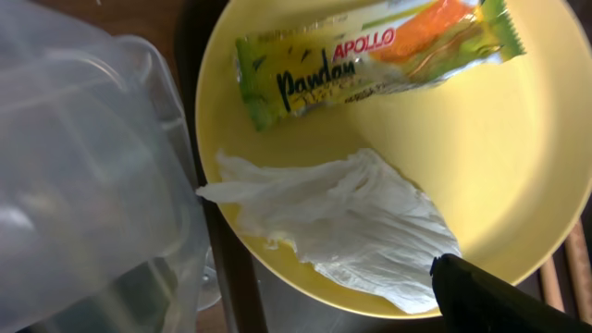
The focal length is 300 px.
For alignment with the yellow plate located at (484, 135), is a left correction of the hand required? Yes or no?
no
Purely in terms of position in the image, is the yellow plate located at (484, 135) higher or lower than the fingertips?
The yellow plate located at (484, 135) is higher in the image.
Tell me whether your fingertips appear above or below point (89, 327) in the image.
The fingertips appear above point (89, 327) in the image.
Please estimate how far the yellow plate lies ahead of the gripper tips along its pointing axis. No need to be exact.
The yellow plate is 7 cm ahead.
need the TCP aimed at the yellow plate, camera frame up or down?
The answer is up.
